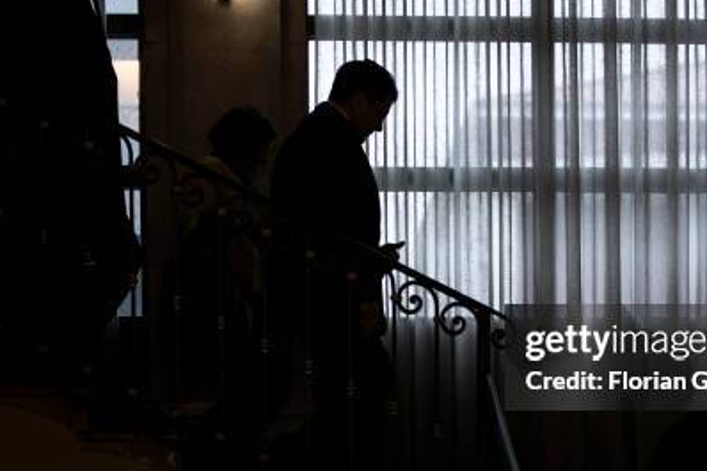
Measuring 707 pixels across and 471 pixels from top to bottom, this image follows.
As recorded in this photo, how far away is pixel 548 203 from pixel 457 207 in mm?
524

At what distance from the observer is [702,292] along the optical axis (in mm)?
10030

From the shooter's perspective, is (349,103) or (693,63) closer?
(349,103)

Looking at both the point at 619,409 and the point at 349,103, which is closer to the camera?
the point at 349,103

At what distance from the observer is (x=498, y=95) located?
9.94m

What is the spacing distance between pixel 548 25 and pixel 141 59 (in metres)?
2.29

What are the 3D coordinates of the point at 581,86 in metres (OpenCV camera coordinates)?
(1.30, -0.85, 10.02)

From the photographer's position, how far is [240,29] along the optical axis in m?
9.67

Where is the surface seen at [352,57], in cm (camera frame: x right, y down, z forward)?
(0, -98, 981)

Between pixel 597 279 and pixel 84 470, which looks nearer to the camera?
pixel 84 470

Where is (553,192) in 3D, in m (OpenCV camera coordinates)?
(1.13, -0.24, 9.96)

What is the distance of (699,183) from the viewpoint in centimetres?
1007

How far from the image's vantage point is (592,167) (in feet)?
32.8

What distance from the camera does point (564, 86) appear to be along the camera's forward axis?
32.9 feet

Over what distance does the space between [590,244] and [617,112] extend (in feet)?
2.49

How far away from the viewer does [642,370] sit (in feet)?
33.1

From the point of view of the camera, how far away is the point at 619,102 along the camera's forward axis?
10.0 meters

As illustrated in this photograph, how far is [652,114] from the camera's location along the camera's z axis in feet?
33.0

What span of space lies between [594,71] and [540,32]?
0.38 m

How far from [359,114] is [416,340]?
3.36 metres

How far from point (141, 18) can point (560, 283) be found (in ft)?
9.08
